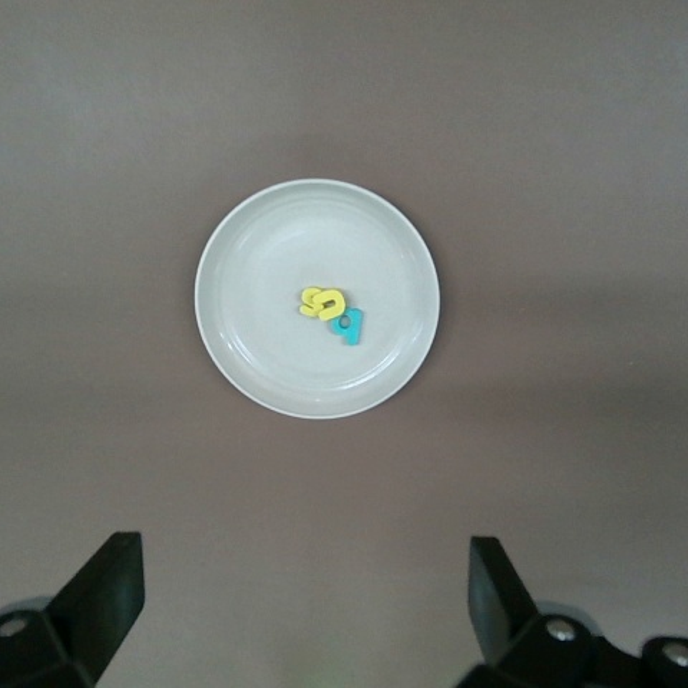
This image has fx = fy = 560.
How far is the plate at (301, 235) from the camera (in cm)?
45.7
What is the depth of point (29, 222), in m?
0.465
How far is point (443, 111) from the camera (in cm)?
42.7
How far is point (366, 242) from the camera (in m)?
0.454
